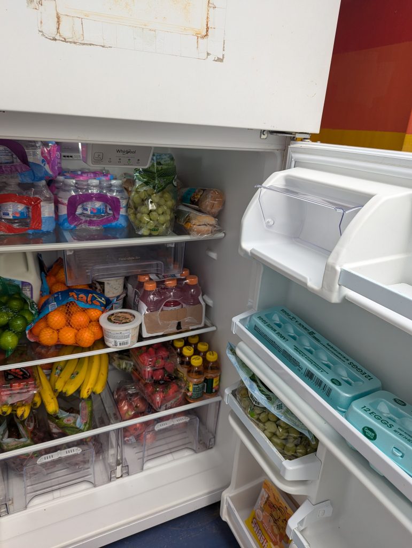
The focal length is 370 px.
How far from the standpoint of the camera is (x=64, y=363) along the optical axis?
58.6 inches

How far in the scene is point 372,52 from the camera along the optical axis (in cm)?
105

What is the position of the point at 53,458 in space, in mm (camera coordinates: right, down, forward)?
(-574, 693, 1372)

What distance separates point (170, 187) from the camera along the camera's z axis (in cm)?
135

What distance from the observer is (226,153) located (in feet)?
4.29

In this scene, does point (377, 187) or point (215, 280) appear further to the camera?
point (215, 280)

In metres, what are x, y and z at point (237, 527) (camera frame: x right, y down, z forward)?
(0.12, 0.93, 1.33)

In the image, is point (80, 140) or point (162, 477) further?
point (162, 477)

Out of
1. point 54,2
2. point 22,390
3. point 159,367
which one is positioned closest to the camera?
point 54,2

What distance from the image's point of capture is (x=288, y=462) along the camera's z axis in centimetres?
91

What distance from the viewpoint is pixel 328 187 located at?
0.80 meters

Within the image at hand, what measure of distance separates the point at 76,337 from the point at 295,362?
2.64ft

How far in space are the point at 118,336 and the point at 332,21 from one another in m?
1.11

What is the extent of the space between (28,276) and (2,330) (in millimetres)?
222

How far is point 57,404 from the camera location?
1.44m

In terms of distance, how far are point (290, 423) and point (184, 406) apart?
704mm

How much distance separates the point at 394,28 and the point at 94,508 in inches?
73.9

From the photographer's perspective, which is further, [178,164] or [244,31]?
[178,164]

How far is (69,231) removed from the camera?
49.5 inches

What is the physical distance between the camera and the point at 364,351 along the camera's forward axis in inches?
33.3

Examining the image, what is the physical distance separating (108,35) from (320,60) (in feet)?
1.68

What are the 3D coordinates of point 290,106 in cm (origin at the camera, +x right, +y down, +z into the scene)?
(21, -41, 90)

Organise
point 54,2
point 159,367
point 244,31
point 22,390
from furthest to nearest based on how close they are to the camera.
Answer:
point 159,367
point 22,390
point 244,31
point 54,2
